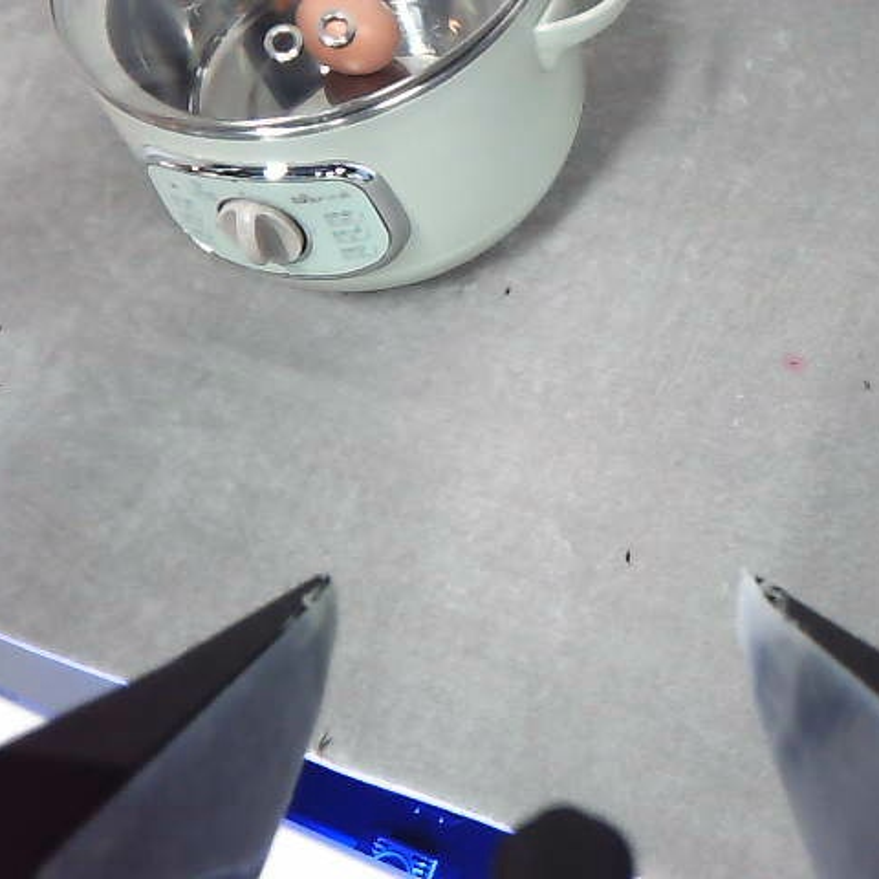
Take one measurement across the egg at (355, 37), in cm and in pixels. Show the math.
Actual size ≈ 4.9 cm
Edges: (304, 37), (400, 37)
Size in pixels = 400 - 304 = 96 px
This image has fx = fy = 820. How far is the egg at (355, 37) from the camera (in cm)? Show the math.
Depth = focal length * actual size / size in pixels = 820 * 4.9 / 96 = 41.9 cm
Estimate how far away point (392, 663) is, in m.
0.386
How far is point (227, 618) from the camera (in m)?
0.403
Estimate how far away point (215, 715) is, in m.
0.088
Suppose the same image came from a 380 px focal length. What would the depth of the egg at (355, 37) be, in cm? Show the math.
Depth = focal length * actual size / size in pixels = 380 * 4.9 / 96 = 19.4 cm
